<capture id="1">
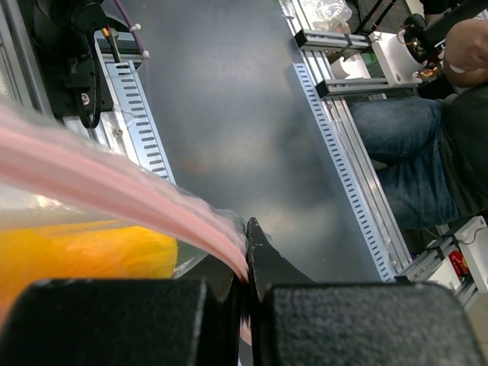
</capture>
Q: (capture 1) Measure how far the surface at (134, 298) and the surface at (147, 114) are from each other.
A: roughly 0.442 metres
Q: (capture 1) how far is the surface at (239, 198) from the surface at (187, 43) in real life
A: roughly 0.271 metres
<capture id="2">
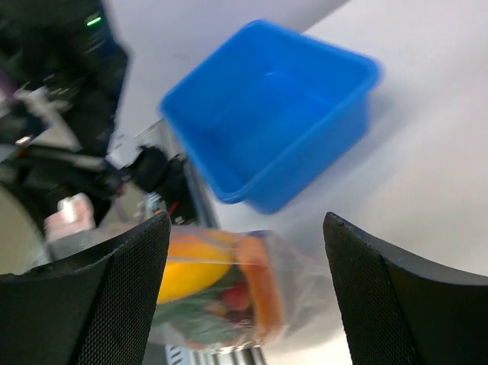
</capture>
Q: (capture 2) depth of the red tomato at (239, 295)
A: roughly 0.295 metres
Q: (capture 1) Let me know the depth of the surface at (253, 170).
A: roughly 0.525 metres
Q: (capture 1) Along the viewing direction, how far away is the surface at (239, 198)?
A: roughly 0.491 metres
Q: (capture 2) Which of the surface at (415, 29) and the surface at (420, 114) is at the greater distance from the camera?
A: the surface at (415, 29)
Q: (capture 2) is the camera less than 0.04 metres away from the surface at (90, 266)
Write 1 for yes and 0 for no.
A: 0
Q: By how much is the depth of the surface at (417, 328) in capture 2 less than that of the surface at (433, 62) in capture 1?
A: 0.760 metres
